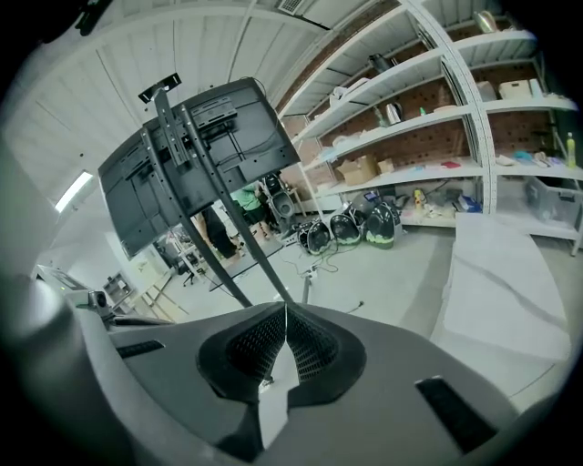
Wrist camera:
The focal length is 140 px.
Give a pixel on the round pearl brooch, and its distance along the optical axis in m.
I'd need a view that shows the round pearl brooch, and this one doesn't.

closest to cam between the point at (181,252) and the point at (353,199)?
The point at (353,199).

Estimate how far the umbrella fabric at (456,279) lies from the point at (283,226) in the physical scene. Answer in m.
I don't see any umbrella fabric in this image.

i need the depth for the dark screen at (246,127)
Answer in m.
Approximately 0.607 metres.

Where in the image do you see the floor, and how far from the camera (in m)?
(402,273), 0.854 metres

